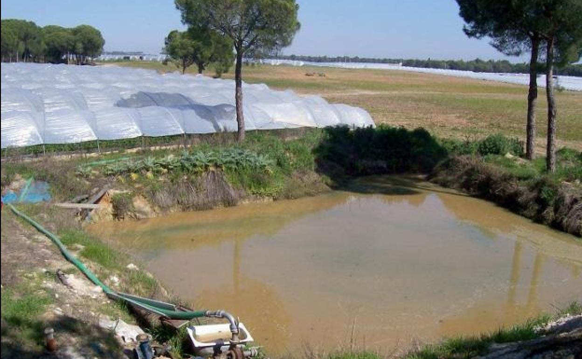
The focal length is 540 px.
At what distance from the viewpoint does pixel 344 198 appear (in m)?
16.1

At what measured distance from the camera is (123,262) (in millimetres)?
8297

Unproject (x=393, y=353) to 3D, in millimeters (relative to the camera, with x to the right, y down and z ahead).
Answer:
(1292, 2198, 6773)

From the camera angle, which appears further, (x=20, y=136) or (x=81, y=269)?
(x=20, y=136)

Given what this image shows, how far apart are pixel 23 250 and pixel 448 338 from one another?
6.05 metres

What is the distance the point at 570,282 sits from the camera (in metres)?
10.4

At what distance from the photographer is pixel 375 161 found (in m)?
19.1

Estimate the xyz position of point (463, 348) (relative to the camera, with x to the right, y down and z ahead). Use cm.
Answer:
(201, 197, 624)

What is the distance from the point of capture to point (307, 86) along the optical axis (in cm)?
5850

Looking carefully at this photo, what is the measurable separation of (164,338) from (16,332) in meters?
1.91

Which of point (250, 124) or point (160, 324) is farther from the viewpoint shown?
point (250, 124)

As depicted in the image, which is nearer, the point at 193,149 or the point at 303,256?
the point at 303,256

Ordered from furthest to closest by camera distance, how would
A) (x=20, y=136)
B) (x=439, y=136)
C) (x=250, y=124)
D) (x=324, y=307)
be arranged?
(x=439, y=136), (x=250, y=124), (x=20, y=136), (x=324, y=307)

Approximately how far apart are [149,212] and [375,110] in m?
26.4

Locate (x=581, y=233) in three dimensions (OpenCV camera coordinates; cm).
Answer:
(694, 128, 1280)

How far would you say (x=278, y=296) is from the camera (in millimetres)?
9188

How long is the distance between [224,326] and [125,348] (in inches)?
46.2

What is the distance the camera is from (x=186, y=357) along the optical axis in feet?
20.2

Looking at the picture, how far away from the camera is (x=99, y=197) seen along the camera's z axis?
1286cm

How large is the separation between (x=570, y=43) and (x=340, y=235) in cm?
930

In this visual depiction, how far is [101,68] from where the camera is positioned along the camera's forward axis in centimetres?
3884

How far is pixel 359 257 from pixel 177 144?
809 cm

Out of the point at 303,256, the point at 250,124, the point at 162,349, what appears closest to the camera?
the point at 162,349
